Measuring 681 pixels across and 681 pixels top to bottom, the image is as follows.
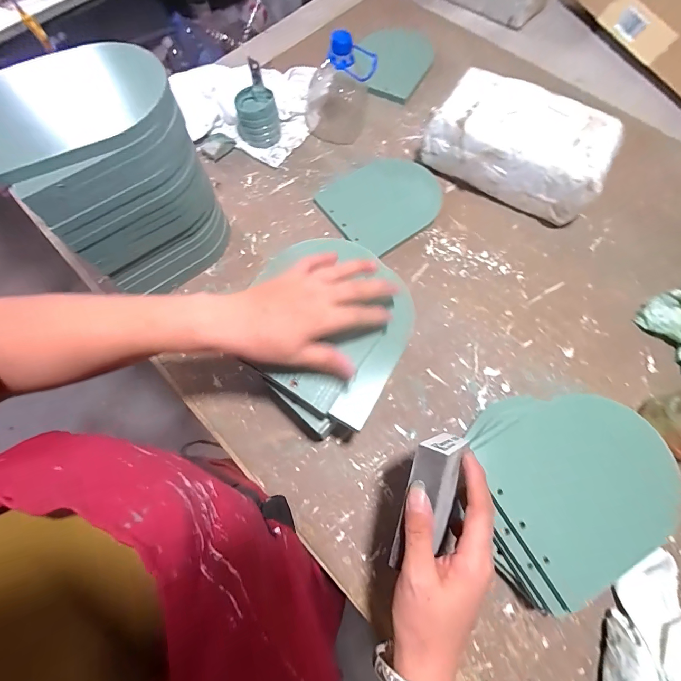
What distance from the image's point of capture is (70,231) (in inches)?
13.91

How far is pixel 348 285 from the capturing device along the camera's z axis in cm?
31.6

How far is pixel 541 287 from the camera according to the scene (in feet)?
1.635

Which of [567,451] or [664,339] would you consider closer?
[567,451]

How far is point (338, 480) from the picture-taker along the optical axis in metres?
0.414

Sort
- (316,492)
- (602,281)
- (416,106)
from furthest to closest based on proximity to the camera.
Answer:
1. (416,106)
2. (602,281)
3. (316,492)

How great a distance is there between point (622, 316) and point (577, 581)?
1.131ft

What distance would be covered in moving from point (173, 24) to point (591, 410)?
66.34 inches

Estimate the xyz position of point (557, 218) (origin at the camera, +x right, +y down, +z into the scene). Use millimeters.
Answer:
(317, -178, 514)

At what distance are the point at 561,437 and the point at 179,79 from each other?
77.2 centimetres

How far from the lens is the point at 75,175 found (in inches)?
12.64

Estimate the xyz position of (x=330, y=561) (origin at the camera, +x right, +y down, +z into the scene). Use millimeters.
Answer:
(-11, 241, 384)

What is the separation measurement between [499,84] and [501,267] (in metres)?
0.258

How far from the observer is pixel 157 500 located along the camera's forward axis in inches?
7.74

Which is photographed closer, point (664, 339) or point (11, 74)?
point (11, 74)

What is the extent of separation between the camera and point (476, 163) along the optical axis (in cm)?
50.7

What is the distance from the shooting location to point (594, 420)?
347 mm

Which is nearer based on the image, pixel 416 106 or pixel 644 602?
pixel 644 602

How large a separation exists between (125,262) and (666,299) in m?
0.693

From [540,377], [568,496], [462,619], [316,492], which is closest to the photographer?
[462,619]

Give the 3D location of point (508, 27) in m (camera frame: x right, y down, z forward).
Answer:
(0.341, -0.638, 0.717)

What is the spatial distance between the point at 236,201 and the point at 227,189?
3.3cm

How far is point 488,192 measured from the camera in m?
0.544
